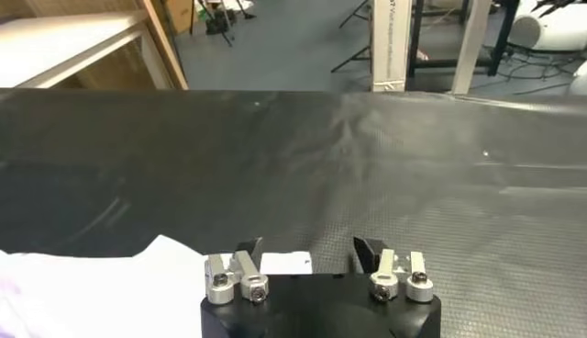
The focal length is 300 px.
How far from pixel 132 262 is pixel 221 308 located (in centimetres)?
15.6

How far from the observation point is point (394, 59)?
103.4 cm

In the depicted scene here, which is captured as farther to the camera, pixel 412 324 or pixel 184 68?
pixel 184 68

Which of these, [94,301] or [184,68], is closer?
[94,301]

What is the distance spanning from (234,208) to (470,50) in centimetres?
121.0

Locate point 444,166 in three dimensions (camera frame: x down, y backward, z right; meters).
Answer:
(-0.007, -0.294, 0.146)

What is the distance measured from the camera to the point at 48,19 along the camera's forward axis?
45.48 inches

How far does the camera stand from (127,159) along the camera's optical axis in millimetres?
376

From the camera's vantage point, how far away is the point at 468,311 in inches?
7.74

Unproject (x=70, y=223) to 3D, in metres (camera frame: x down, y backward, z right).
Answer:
(0.051, -0.306, -0.231)

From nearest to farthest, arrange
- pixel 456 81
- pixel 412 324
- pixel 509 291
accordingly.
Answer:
pixel 412 324 < pixel 509 291 < pixel 456 81

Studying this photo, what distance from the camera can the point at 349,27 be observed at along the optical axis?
9.665 ft

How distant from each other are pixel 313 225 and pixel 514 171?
193 mm

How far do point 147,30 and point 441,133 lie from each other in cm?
111.5

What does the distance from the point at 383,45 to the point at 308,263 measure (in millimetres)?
965

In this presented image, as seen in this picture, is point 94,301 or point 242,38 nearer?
point 94,301

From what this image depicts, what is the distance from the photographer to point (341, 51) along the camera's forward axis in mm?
2540

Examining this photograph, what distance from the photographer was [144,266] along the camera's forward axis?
0.249 m

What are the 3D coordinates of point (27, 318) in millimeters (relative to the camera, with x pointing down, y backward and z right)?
(107, -223, -199)

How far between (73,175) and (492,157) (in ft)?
1.540

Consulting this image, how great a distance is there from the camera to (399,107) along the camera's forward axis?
377mm

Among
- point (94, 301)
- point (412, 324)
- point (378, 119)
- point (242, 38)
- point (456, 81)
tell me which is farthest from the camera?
point (242, 38)

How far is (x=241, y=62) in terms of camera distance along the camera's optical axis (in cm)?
266.6
